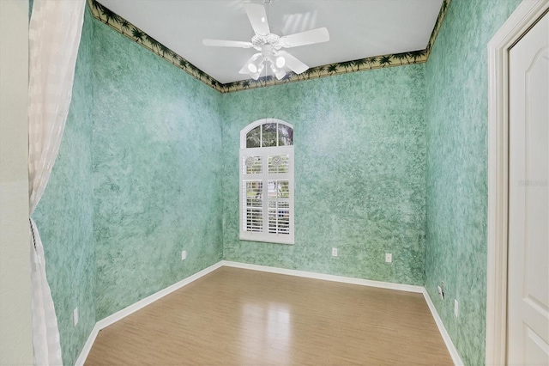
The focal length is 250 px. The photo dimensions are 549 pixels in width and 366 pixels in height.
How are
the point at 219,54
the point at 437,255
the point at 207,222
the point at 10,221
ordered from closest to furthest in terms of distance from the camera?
the point at 10,221, the point at 437,255, the point at 219,54, the point at 207,222

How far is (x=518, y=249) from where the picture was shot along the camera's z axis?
49.9 inches

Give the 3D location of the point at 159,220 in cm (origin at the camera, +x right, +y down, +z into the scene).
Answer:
(-139, 45, 299)

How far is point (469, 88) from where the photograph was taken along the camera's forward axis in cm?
172

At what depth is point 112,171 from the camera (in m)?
2.45

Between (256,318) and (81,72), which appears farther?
(256,318)

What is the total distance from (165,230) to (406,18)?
355cm

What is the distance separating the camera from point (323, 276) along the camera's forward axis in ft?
11.7

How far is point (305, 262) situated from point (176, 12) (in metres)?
3.42

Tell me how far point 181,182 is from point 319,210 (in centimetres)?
197

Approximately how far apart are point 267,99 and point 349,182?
1820mm

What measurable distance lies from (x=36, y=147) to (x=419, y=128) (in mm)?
3593

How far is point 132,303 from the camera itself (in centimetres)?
266

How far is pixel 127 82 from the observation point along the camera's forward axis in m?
2.59

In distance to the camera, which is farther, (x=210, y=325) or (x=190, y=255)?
(x=190, y=255)

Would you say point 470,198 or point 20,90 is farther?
point 470,198

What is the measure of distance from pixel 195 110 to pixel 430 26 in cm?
303

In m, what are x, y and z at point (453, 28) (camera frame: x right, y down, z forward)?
(1.47, -1.26, 2.03)

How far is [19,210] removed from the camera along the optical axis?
0.86m

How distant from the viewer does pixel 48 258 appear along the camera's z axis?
1.53m

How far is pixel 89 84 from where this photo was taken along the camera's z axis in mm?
2182

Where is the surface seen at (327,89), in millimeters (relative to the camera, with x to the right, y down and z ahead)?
(758, -1338, 3555)

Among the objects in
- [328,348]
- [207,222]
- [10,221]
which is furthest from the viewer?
[207,222]
